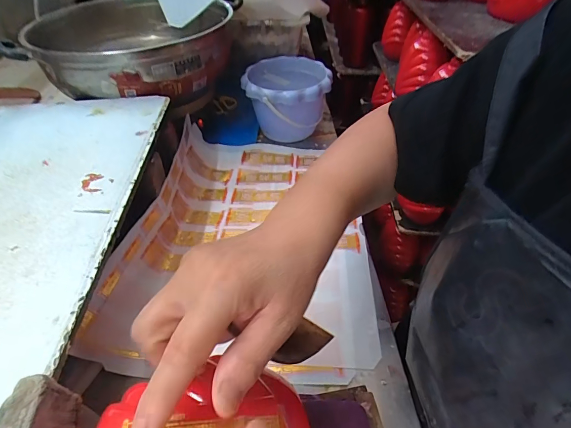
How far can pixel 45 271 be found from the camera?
309 millimetres

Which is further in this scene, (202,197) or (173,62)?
(202,197)

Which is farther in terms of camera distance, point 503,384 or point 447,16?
point 447,16

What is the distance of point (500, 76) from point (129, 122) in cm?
42.8

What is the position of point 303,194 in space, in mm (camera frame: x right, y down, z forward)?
(14, -16, 281)

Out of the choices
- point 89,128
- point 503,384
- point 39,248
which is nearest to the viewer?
point 503,384

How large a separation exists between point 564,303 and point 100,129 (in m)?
0.51

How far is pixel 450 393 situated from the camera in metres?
0.23

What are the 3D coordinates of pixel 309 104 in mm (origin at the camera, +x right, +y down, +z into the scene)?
(41, -187, 607)

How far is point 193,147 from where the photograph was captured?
2.013 feet

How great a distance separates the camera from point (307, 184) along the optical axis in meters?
0.29

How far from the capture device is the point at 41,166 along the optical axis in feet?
1.37

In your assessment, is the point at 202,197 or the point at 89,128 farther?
the point at 202,197

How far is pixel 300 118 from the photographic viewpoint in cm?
62.8

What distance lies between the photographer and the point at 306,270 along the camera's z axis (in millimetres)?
225

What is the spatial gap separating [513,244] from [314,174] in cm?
15.1

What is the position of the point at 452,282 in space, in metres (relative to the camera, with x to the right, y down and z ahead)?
(0.123, 0.050, 0.262)

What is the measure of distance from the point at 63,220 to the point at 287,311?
0.891ft

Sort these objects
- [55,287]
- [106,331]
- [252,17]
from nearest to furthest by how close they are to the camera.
[55,287] → [106,331] → [252,17]

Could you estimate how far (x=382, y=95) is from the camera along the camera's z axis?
102.4 cm

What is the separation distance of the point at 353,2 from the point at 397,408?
1.15 m

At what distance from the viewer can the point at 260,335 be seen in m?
0.20

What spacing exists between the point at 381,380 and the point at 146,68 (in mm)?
501
